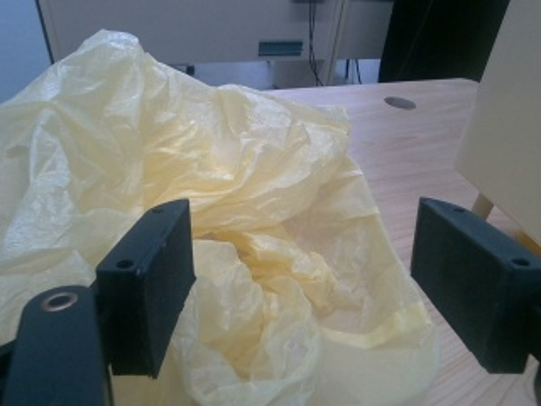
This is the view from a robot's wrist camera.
Relative to the camera, the surface at column 480, row 310 sits at a depth of 7.5 cm.
The depth gap between the surface at column 100, row 307 and the farther surface at column 252, row 109 is 13.6 cm.
Judging by eye, the surface at column 163, row 110 is 17.5 cm from the camera.
distance from the surface at column 252, row 109 to the surface at column 480, row 310 is roughly 15.5 cm
Out of the surface at column 245, row 215 and the surface at column 103, row 153, closest to the camera is the surface at column 103, row 153.
The direct distance between the surface at column 100, row 307 and the surface at column 103, row 153 works out to 8.7 cm.
The z-distance from the camera to the surface at column 73, row 131 is 12.7 cm.
